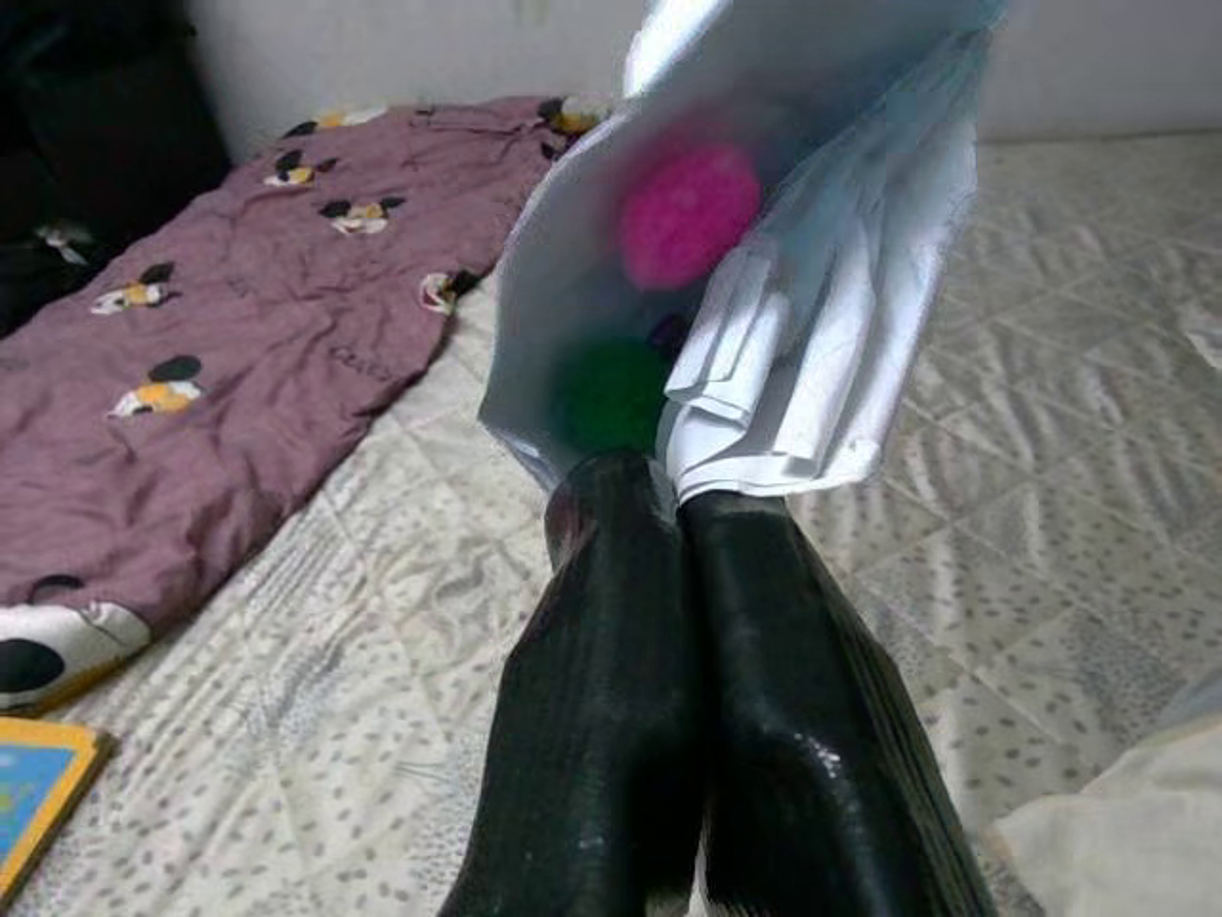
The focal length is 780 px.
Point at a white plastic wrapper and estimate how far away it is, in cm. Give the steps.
Pixel: (846, 96)
Edge pixels: (527, 209), (937, 268)
Size in the image = √((937 − 527)² + (268 − 209)²) = 414 px
Physical size ≈ 5.0 cm
Distance = focal length × physical size ÷ size in the image = 780 × 5.0 ÷ 414 = 9.4 cm
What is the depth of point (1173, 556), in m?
0.534
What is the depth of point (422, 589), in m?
0.587
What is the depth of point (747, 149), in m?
0.097
